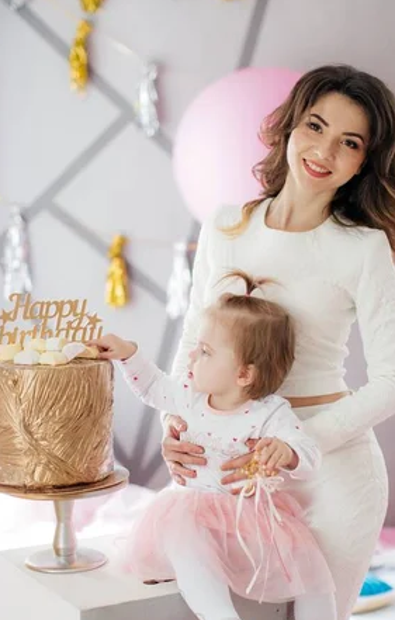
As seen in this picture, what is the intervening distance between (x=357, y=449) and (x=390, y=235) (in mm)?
393

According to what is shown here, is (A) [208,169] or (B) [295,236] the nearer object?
(B) [295,236]

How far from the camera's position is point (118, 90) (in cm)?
358

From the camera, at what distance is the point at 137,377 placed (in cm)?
178

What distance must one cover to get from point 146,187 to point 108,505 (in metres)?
1.12

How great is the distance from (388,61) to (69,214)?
4.02 feet

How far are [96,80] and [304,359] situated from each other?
2074mm

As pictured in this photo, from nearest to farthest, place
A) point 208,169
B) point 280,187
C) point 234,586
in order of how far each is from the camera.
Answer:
point 234,586, point 280,187, point 208,169

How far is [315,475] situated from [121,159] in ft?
6.79

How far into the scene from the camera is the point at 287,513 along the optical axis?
1.71m

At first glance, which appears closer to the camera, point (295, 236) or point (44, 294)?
point (295, 236)

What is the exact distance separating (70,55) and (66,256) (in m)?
0.68

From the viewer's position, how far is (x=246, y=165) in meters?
3.17

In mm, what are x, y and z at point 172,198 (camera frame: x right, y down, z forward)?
(-88, -385, 3594)

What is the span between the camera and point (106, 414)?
68.4 inches

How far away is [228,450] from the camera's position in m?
1.68

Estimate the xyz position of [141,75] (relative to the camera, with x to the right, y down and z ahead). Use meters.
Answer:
(-0.19, -0.80, 3.55)

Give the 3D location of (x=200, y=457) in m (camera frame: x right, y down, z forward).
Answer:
(0.00, 0.25, 1.70)

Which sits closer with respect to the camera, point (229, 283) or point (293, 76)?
point (229, 283)

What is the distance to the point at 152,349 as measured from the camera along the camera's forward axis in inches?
144

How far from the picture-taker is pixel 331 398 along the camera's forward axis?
1.79 metres

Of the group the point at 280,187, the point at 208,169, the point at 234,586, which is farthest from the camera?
the point at 208,169

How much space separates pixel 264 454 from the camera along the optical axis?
1603mm
